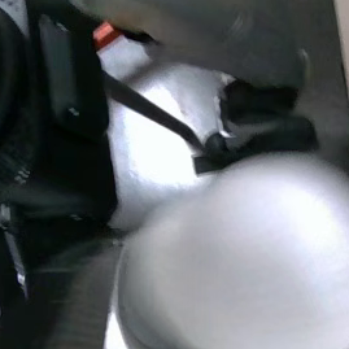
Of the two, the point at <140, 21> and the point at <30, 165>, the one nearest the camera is the point at <30, 165>.
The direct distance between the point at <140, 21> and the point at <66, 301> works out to 0.308m.
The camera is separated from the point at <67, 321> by 0.079m.
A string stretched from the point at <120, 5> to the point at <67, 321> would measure 0.293m.
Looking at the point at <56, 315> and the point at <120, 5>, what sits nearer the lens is the point at <56, 315>.
